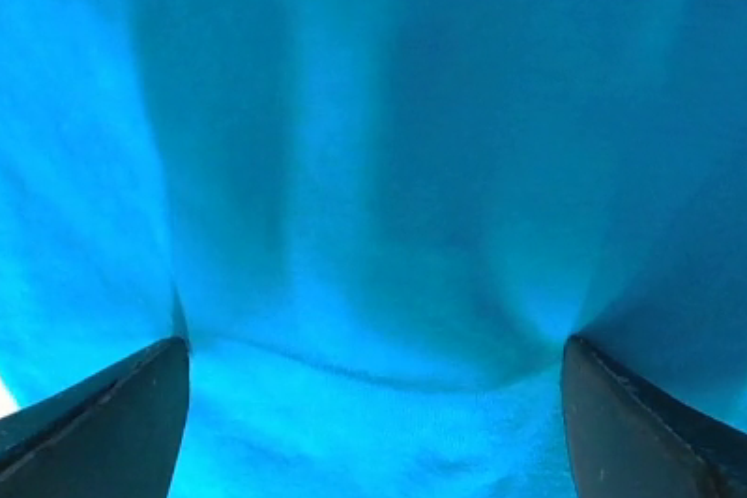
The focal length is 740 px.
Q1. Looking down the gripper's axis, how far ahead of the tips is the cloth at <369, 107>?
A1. 1.4 cm

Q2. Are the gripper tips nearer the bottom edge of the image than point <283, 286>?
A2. Yes

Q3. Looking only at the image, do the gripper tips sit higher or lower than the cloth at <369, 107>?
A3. Lower

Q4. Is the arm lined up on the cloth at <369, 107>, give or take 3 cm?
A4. No

